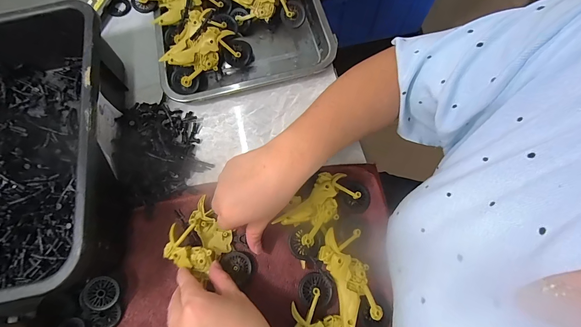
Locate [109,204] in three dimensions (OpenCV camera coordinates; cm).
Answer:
(-20.6, 4.6, 33.4)

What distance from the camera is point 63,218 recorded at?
37.5 cm

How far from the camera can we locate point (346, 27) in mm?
1047

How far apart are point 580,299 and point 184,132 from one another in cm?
42.1

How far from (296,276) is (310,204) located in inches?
3.42

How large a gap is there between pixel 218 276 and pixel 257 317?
2.44 inches

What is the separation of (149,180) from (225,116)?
0.441ft

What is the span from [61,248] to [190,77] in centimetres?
26.9

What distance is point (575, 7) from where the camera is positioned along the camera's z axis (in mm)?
205

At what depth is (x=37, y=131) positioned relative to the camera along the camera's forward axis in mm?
408

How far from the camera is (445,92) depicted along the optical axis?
11.35 inches

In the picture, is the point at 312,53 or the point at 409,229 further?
the point at 312,53

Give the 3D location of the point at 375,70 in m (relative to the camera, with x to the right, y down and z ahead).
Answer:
(0.098, -0.107, 0.338)

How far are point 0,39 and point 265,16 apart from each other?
15.31 inches

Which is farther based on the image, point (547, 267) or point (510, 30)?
point (510, 30)

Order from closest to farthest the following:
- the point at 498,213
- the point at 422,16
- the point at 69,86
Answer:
1. the point at 498,213
2. the point at 69,86
3. the point at 422,16

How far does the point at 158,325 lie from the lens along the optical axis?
336 mm

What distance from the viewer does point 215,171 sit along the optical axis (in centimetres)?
40.0

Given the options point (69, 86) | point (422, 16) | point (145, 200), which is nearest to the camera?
point (145, 200)

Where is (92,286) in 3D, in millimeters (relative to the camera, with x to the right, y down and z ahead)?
(-220, 136, 325)

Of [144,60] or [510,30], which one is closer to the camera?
[510,30]

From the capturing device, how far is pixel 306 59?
0.452 metres

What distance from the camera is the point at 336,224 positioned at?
1.157 feet
